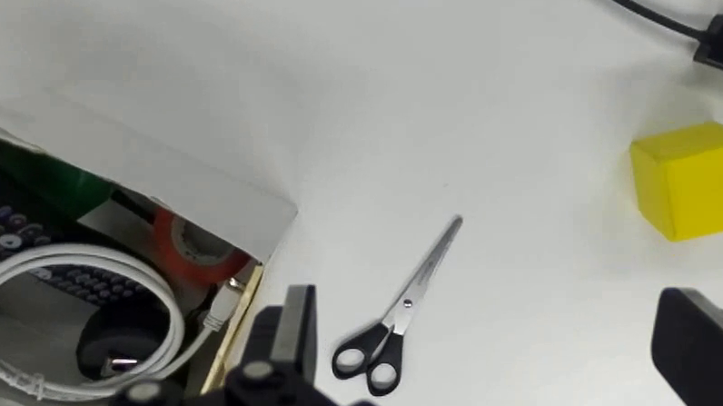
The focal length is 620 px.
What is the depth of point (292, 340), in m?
0.128
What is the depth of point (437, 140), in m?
0.392
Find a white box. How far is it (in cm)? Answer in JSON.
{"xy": [32, 321], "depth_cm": 45.9}
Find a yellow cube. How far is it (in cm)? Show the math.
Location: (694, 163)
Edges: (686, 127), (710, 233)
Size in the image = √((710 - 686)² + (233 - 127)²) = 109 px
Actual size ≈ 6.4 cm
Distance = focal length · actual size / size in the image = 620 · 6.4 / 109 = 36.4 cm
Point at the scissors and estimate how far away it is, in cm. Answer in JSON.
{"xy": [355, 361], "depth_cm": 45.1}
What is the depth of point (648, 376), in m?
0.435
